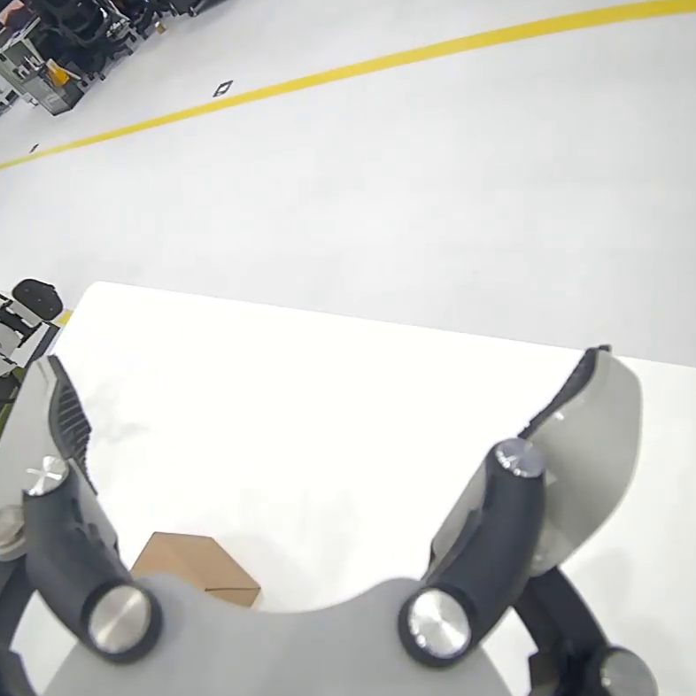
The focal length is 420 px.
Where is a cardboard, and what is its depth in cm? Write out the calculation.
Location: (194, 560)
Opposite edges: (143, 549), (252, 578)
Size in the image = sqrt((252 - 143)^2 + (578 - 549)^2) = 113 px
True size: about 10.8 cm
Distance from the camera = focal length * true size / size in the image = 420 * 10.8 / 113 = 40.1 cm
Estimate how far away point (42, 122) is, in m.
4.008
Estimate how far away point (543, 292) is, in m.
1.043
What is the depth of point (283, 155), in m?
1.912
